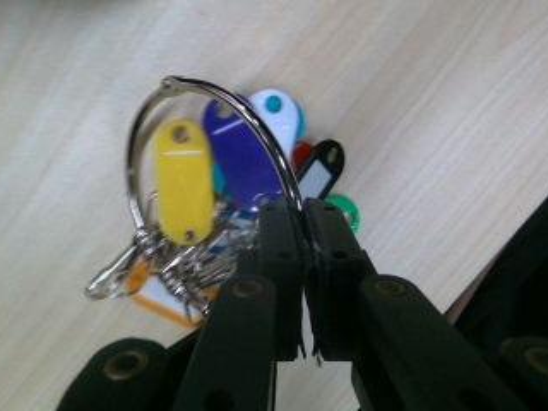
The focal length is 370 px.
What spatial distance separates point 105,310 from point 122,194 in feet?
0.18

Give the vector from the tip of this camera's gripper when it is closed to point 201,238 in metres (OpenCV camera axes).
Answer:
(-0.034, 0.005, 0.027)

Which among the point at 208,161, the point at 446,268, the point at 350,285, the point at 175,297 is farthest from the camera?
the point at 446,268

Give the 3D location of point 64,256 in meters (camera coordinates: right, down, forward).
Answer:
(-0.089, 0.021, 0.153)

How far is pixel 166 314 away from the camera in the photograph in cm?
16.7

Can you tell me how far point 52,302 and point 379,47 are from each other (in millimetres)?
176

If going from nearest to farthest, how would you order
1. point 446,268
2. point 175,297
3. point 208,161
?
1. point 208,161
2. point 175,297
3. point 446,268

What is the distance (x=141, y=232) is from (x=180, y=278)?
0.03m

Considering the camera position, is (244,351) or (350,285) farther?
(350,285)

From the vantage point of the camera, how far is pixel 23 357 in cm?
16.1

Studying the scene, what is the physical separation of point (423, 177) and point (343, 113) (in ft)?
0.16

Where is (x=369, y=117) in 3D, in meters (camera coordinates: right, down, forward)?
(0.041, -0.038, 0.162)

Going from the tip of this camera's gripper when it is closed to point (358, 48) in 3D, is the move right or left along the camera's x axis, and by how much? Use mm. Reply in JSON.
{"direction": "right", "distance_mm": 29}

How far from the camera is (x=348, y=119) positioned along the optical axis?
16.0 cm

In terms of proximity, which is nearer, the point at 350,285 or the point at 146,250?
the point at 350,285

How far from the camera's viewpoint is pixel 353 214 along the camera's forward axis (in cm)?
16.8

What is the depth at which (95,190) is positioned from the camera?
0.15 m

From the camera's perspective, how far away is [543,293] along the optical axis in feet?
0.83

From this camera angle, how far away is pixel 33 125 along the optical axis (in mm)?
139

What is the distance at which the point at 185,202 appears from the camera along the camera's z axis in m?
0.14

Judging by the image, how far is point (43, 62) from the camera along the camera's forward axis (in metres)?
0.13

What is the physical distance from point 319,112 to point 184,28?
63 millimetres

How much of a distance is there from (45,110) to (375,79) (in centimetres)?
13.3

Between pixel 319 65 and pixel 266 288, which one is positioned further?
pixel 319 65

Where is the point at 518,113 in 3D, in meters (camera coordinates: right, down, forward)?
(0.112, -0.042, 0.173)

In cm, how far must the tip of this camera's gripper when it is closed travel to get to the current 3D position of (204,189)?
4.4

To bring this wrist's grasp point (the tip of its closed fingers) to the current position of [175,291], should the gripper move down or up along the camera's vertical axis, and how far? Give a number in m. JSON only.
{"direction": "down", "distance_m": 0.030}
